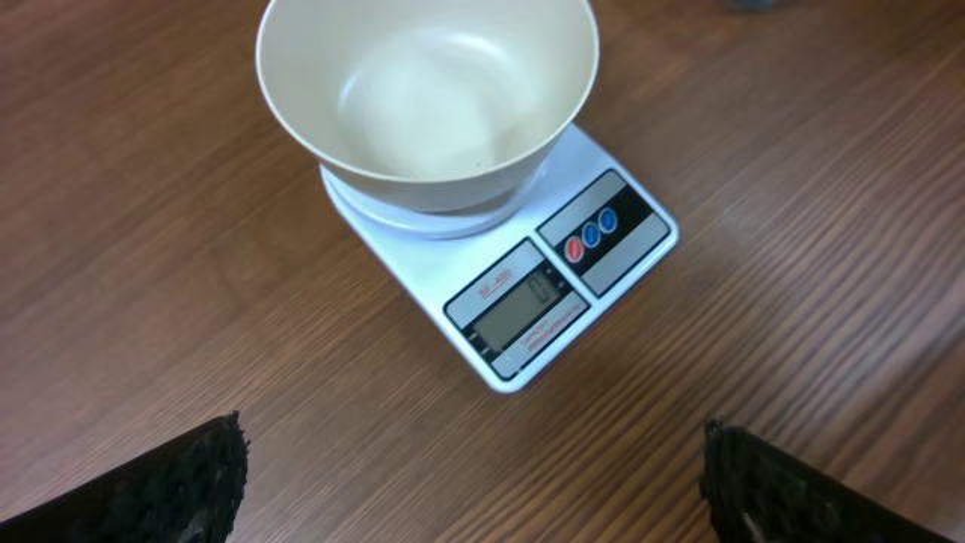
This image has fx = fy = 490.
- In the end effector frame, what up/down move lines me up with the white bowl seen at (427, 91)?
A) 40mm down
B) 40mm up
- B)
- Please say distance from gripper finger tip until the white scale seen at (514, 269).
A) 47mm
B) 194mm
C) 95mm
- B)
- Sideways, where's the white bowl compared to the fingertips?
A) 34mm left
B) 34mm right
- A)
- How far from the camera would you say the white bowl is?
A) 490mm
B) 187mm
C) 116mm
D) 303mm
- D)
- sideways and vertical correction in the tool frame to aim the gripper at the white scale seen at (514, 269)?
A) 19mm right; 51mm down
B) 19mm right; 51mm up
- A)
